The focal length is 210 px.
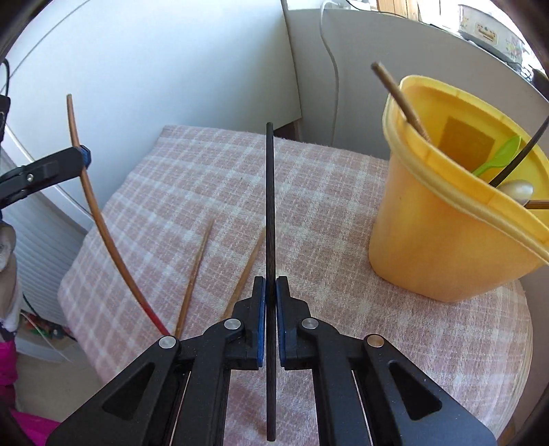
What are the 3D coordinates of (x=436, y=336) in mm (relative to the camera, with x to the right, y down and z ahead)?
(146, 94, 124)

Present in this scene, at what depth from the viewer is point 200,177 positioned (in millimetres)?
271

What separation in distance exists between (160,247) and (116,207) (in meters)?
0.153

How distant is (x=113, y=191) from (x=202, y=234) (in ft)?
1.119

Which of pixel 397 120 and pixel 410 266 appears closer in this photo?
pixel 397 120

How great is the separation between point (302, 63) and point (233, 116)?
0.205 meters

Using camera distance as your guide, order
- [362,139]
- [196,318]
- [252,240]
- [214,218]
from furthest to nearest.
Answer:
[362,139] → [214,218] → [252,240] → [196,318]

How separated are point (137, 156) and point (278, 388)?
46.9 cm

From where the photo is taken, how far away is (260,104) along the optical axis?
0.443 metres

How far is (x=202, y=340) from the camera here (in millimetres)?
65

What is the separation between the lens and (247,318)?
79 mm

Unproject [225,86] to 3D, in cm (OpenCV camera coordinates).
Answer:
(-9.5, -30.1, 36.8)

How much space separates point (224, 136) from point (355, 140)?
10.46 inches

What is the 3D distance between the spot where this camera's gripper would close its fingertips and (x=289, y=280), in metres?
0.057

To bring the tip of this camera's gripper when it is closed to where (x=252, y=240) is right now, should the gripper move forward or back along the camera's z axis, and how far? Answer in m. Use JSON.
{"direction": "forward", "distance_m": 0.080}

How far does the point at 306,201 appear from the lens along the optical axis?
0.221 m

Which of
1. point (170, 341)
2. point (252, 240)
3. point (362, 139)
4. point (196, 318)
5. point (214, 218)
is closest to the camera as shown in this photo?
point (170, 341)

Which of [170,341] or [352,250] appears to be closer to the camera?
[170,341]

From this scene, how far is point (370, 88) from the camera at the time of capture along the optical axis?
0.889 feet

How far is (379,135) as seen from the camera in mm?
321

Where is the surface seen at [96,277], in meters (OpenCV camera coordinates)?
(-0.257, 0.072, 0.227)

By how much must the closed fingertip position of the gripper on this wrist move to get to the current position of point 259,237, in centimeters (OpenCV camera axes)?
(-1.2, -2.8, 8.1)

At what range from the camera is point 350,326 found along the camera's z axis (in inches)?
5.97

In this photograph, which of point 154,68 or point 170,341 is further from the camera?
point 154,68

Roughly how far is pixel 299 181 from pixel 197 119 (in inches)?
12.08

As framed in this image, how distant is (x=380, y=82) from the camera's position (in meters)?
0.243

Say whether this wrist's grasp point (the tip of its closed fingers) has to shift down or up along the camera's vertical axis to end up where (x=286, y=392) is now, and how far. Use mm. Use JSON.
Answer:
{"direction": "down", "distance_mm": 96}
